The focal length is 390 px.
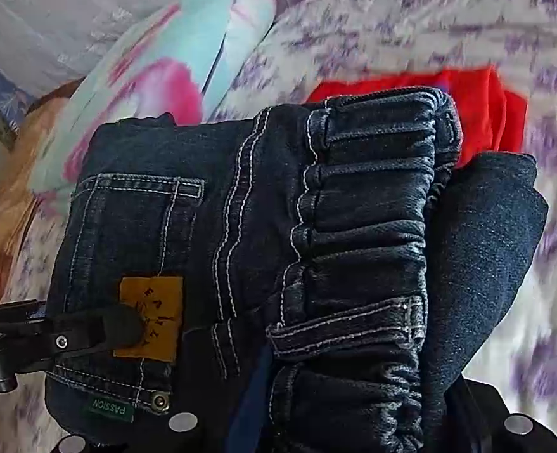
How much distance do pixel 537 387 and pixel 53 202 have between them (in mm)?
729

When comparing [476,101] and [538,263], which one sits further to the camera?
[476,101]

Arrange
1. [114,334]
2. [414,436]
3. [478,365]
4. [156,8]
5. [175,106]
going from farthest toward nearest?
[156,8] → [175,106] → [478,365] → [114,334] → [414,436]

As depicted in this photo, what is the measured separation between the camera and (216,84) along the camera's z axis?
0.53 m

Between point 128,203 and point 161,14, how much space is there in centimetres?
58.5

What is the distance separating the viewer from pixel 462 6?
0.35 meters

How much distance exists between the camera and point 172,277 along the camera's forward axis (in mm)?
161

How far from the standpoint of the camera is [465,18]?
353mm

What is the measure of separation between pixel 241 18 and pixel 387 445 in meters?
0.59

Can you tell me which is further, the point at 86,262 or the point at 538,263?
the point at 538,263

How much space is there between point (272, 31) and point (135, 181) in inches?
19.96

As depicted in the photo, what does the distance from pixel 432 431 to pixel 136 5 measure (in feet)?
2.81

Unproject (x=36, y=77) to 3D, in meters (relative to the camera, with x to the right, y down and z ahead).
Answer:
(-0.758, -0.452, 0.964)

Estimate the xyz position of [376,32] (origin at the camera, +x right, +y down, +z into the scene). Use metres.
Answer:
(0.114, -0.248, 0.442)

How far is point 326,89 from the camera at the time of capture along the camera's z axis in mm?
410

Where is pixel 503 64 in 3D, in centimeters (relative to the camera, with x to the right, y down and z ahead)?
(21.7, -16.8, 32.0)

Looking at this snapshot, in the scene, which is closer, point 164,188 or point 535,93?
point 164,188

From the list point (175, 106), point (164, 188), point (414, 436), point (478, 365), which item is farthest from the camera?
point (175, 106)

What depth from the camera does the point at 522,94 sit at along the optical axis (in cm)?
30.1

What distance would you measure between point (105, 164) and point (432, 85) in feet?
0.85

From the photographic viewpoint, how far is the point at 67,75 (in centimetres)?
94.3

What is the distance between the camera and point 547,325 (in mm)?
207

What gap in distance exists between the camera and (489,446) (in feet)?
0.22
